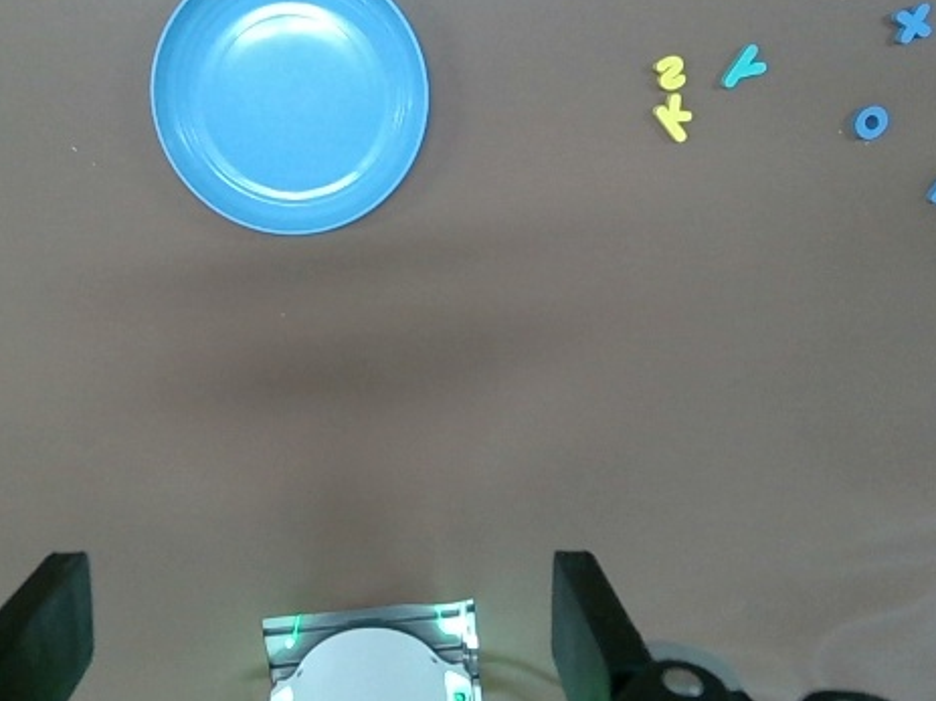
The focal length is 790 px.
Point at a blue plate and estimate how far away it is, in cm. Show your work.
Pixel: (290, 67)
Opposite edges: (152, 93), (427, 93)
Apparent span = 427 - 152 = 275 px
Real span ≈ 19.8 cm
Depth = focal length · real span / apparent span = 790 · 19.8 / 275 = 56.9 cm
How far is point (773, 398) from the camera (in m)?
0.664
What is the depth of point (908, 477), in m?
0.690
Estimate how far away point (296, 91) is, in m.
0.576
